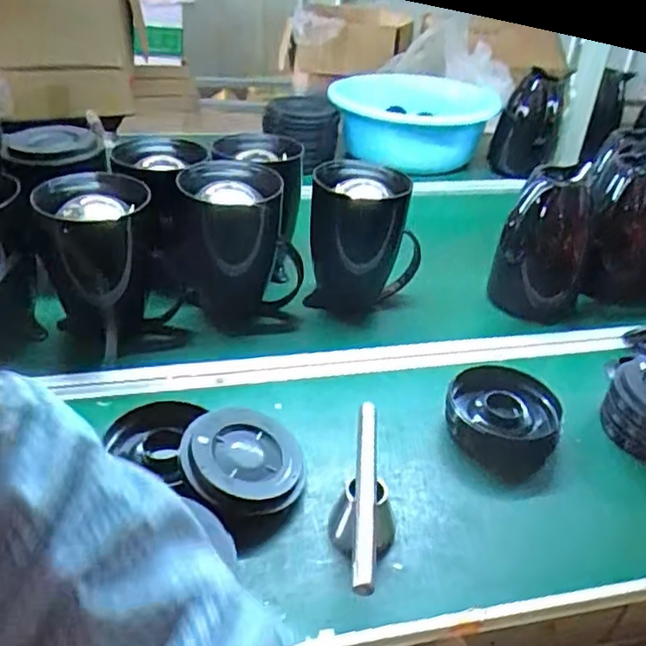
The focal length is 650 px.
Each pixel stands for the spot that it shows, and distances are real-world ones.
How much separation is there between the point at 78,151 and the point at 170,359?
0.299m

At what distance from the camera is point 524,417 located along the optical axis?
0.704 m

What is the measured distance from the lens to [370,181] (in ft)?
2.872

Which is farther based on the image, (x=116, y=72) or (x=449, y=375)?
(x=116, y=72)

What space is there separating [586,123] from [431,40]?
4.155 ft

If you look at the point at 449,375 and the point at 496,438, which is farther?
the point at 449,375

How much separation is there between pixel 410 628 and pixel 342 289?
0.513 m

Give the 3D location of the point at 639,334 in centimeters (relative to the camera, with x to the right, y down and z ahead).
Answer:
(44.0, 1.6, 89.7)

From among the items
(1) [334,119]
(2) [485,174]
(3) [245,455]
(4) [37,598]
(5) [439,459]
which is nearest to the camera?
(4) [37,598]

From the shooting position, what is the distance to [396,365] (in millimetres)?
828

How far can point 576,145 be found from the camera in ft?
4.699

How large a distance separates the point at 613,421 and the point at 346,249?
413mm

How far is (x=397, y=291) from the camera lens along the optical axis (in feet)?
3.145

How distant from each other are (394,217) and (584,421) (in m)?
0.354

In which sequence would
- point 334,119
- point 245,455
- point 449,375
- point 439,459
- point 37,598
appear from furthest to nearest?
point 334,119 → point 449,375 → point 439,459 → point 245,455 → point 37,598

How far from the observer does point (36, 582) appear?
0.837ft

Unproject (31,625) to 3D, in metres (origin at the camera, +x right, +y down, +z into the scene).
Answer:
(-0.113, 0.118, 0.251)

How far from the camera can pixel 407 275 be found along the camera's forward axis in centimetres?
97.5

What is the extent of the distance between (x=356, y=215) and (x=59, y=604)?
70.2cm

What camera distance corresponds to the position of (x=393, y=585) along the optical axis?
56.0 centimetres

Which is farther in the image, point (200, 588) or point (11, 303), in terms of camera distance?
point (11, 303)

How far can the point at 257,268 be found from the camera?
90.4cm

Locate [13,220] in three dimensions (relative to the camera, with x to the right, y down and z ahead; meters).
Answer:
(-0.345, -0.115, 0.719)
